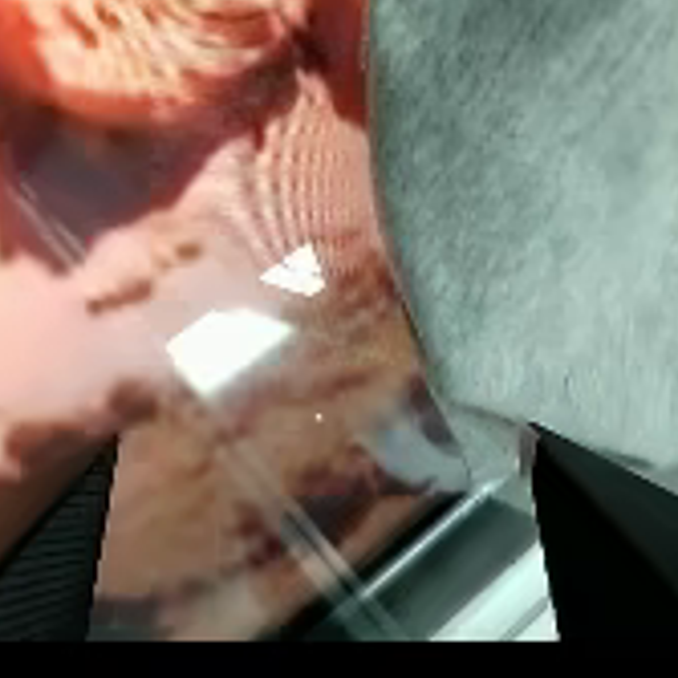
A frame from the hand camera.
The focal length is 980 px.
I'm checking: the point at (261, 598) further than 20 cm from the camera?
yes

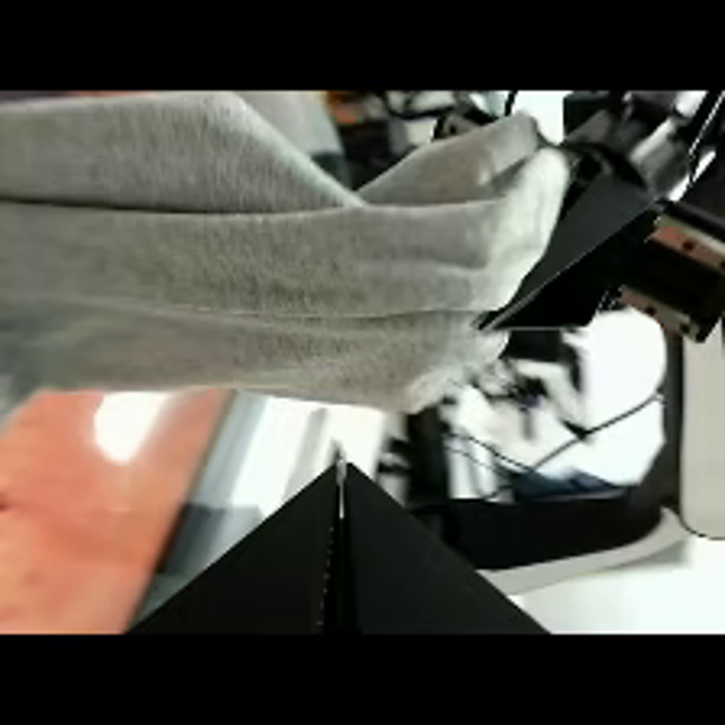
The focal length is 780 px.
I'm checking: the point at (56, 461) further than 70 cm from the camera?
no

